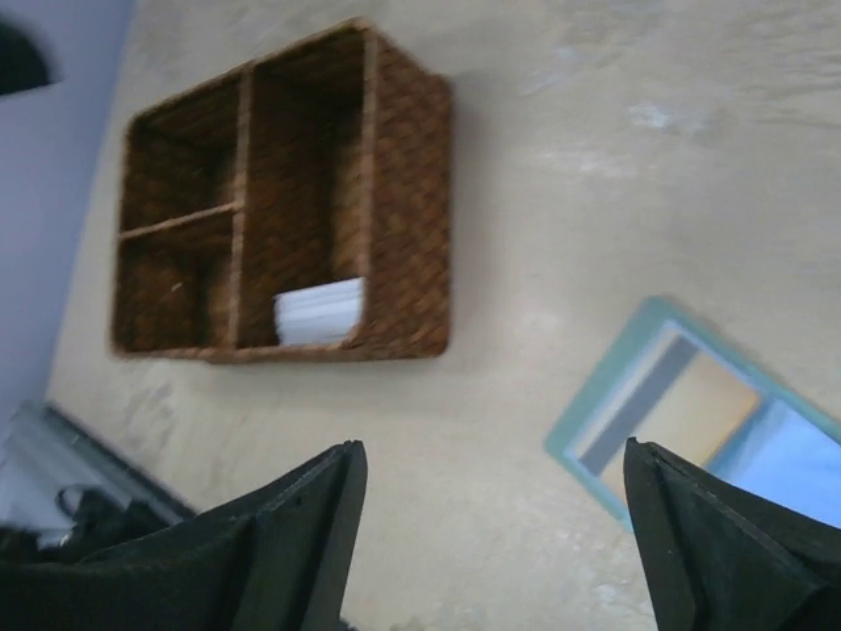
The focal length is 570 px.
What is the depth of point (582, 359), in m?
0.316
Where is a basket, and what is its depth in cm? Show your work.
Position in the image: (285, 180)
Edge pixels: (281, 51), (281, 359)
Size in the image = 359 − 51 = 308 px
Physical size ≈ 19.4 cm
Distance = focal length × physical size ÷ size in the image = 570 × 19.4 ÷ 308 = 35.9 cm
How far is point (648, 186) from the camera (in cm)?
30.7
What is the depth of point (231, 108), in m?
0.415
